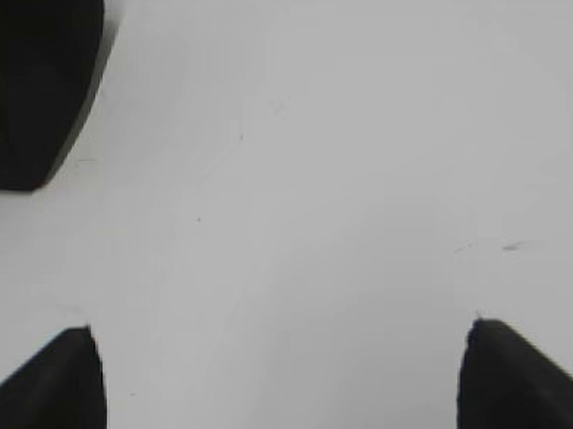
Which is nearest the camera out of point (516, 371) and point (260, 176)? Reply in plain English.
Of point (516, 371) and point (260, 176), the shallower in depth is point (516, 371).
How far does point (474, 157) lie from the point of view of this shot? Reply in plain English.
Point (474, 157) lies at roughly 42.8 cm from the camera.
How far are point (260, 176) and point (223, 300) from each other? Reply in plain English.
The 3D distance between point (260, 176) and point (223, 300) comes to 8.3 cm.
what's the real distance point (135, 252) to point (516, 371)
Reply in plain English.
From point (135, 252) to point (516, 371) it is 31.2 cm.
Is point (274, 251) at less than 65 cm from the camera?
Yep
